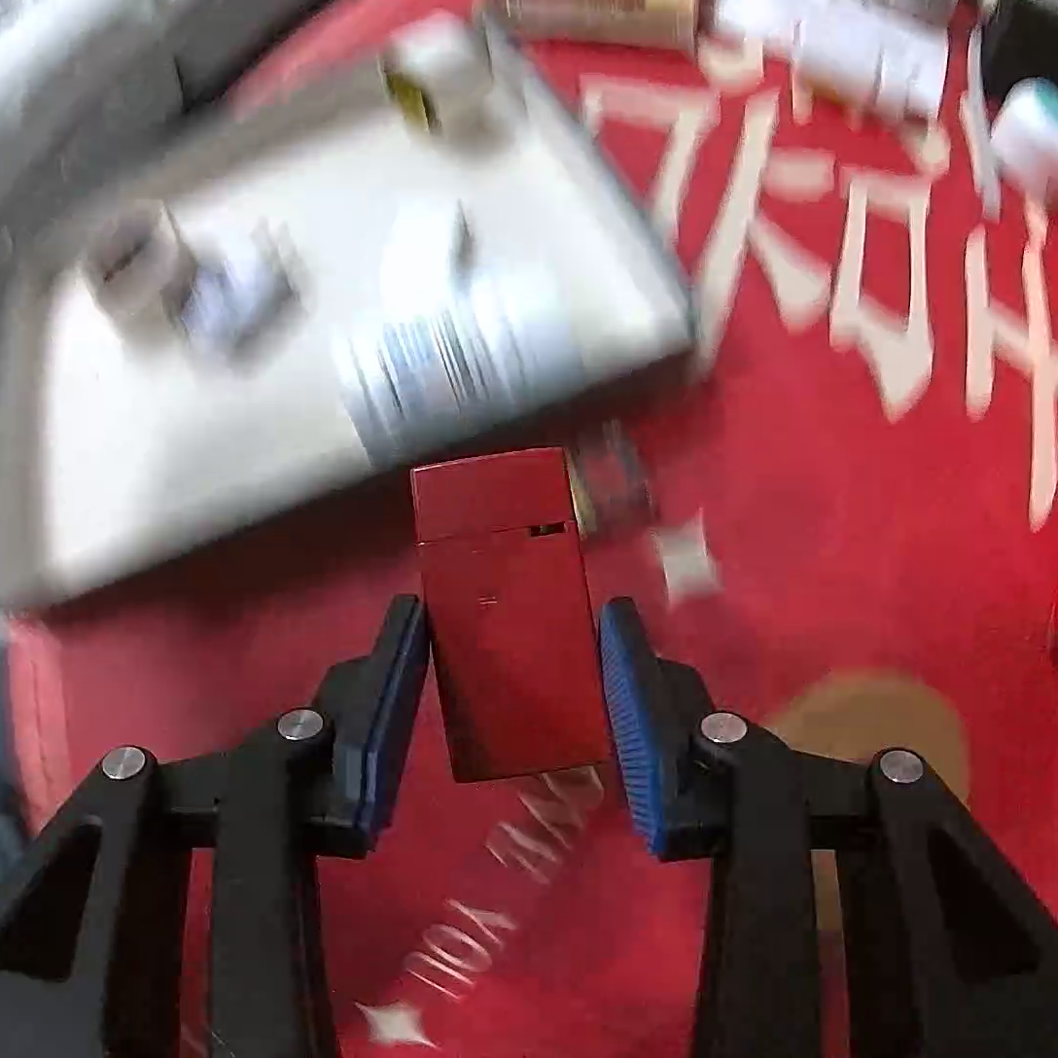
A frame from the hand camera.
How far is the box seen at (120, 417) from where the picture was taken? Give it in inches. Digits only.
8.8

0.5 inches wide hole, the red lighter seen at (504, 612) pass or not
No

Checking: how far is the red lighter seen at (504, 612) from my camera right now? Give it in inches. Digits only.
4.3

